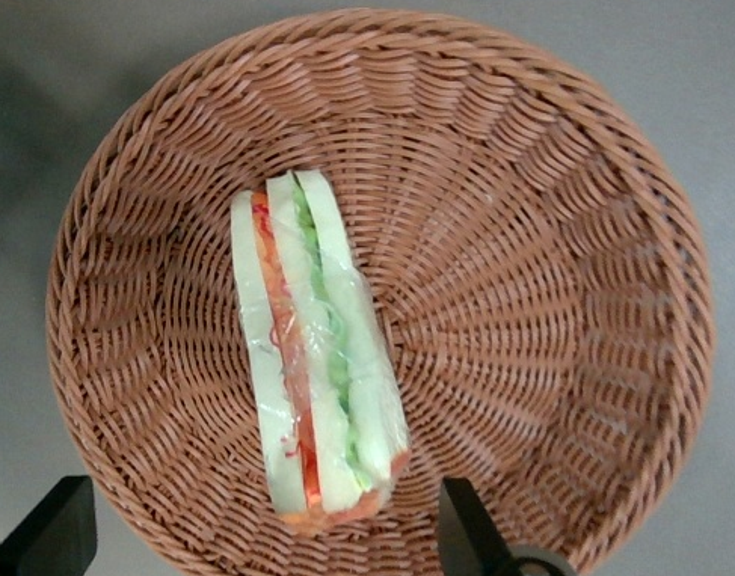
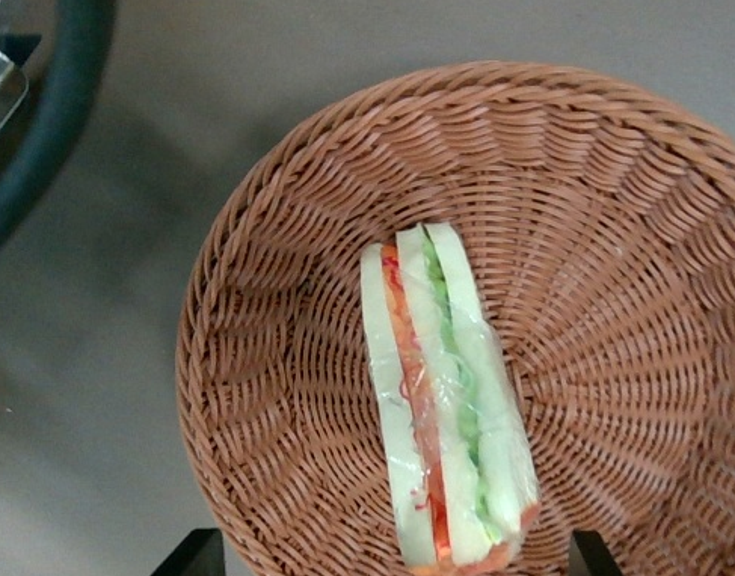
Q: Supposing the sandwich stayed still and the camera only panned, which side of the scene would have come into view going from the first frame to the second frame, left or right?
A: left
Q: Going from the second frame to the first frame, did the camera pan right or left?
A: right
